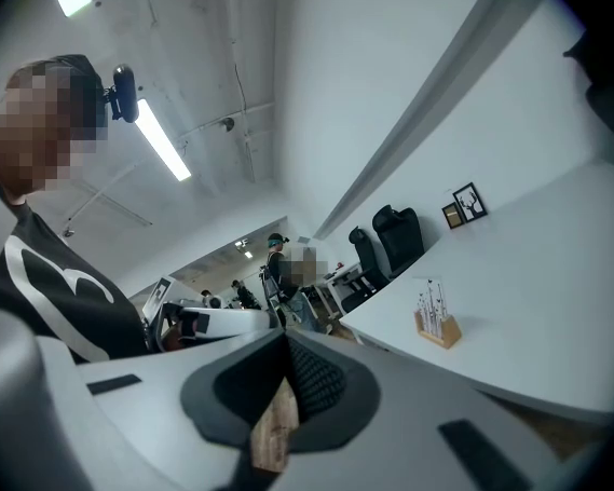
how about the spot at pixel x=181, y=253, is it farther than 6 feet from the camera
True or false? True.
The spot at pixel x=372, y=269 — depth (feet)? 5.0 feet.
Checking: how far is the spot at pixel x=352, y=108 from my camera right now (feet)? 3.2 feet.
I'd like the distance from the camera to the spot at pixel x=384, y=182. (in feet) 4.1 feet.
